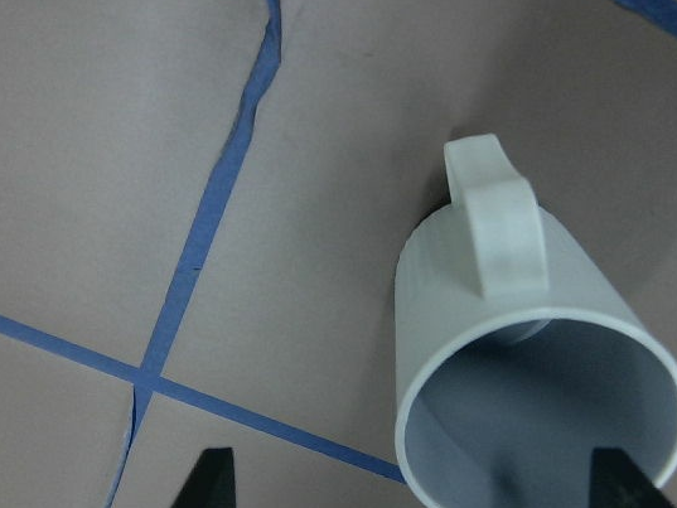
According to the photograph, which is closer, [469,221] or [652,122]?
[469,221]

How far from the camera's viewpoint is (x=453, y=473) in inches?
7.41

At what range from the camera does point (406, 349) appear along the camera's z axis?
0.552 ft

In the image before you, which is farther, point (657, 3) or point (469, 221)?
point (657, 3)

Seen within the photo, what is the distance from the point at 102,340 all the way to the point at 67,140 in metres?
0.092

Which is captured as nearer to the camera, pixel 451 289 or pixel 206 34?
pixel 451 289

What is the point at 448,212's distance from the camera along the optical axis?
21.4cm

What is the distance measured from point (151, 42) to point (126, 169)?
5.0 cm

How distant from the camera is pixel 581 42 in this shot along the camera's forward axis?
0.641ft

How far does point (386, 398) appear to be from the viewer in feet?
0.889

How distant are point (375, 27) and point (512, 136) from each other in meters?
0.063

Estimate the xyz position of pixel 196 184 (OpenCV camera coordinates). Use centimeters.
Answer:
(-5.5, -2.7, 22.9)

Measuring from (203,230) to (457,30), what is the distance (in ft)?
0.402

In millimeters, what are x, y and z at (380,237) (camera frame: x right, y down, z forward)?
(17, -7, 234)

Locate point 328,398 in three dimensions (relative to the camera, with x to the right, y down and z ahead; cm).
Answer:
(-0.5, 6.8, 27.3)

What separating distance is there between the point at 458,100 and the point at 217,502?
0.496ft

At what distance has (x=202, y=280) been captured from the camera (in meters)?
0.248

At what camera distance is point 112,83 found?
8.40 inches

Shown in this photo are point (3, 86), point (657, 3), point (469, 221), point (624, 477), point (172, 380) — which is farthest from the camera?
point (172, 380)

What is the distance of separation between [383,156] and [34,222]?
14.3 cm

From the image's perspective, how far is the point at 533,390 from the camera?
0.218 m

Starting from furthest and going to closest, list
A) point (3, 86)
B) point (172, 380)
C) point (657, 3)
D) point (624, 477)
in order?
point (172, 380)
point (3, 86)
point (657, 3)
point (624, 477)

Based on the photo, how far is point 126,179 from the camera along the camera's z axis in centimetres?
23.0
